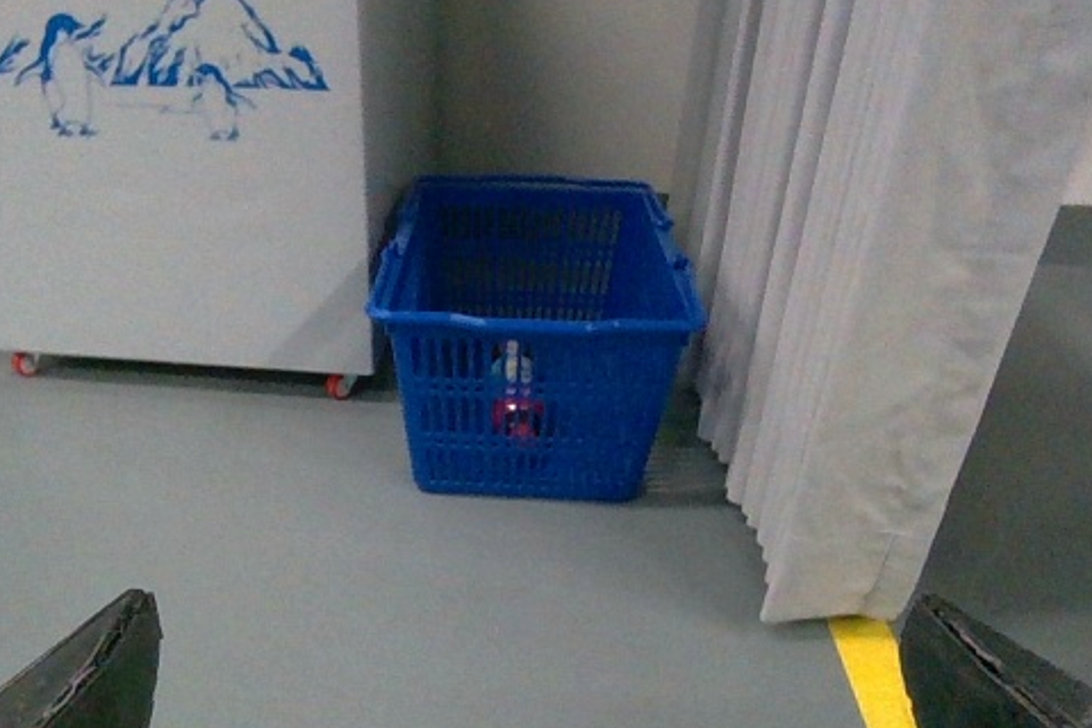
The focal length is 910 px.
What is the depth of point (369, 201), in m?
1.024
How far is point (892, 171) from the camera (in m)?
0.629
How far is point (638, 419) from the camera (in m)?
0.947
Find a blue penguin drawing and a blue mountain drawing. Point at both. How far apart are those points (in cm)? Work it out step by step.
Blue penguin drawing: pixel (62, 69), depth ~ 96.2 cm
Blue mountain drawing: pixel (208, 48), depth ~ 93.4 cm
Gap in the image plane ~ 16.4 cm
Depth gap = 96.2 - 93.4 = 2.8 cm
Distance = sqrt(gap in the image plane**2 + depth gap**2) = sqrt(16.4**2 + 2.8**2) = 16.6 cm
